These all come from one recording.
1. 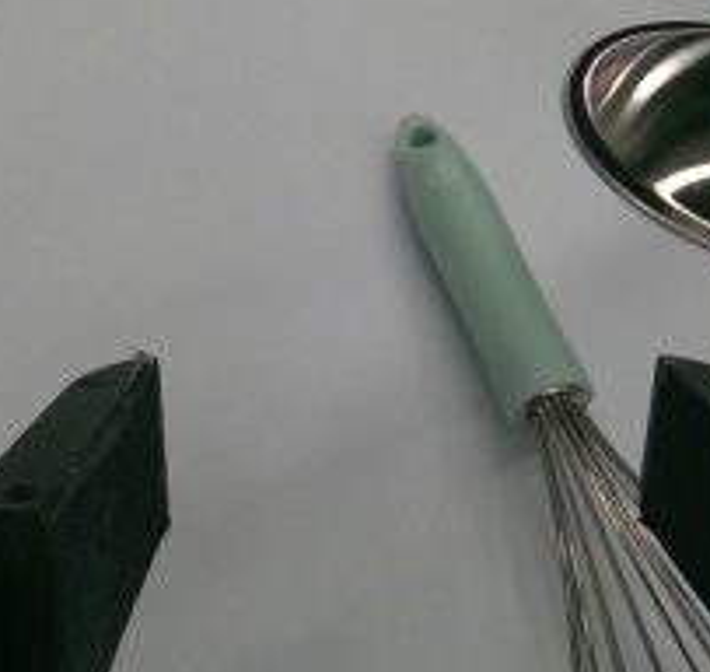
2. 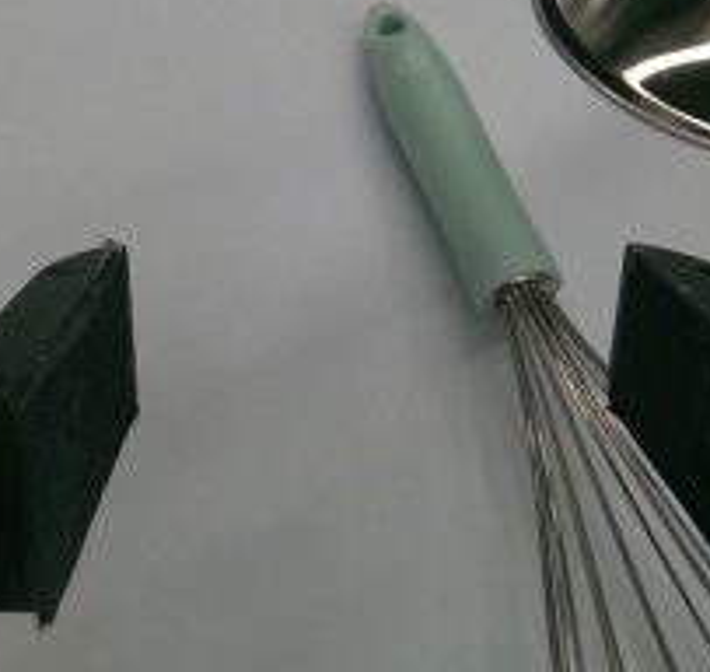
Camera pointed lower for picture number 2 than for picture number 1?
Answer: yes
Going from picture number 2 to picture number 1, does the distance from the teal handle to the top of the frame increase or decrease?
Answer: increase
